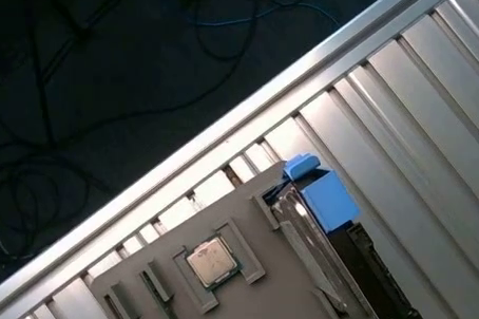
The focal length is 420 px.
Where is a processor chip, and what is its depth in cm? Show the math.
Position in the image: (212, 261)
Endpoints: (200, 244), (224, 279)
Size in pixels = sqrt((224 - 200)^2 + (279 - 244)^2) = 42 px
Physical size: about 3.6 cm
Depth = focal length * physical size / size in pixels = 420 * 3.6 / 42 = 36.0 cm
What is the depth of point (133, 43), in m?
1.229
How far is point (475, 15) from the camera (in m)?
0.380
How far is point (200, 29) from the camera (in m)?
1.230
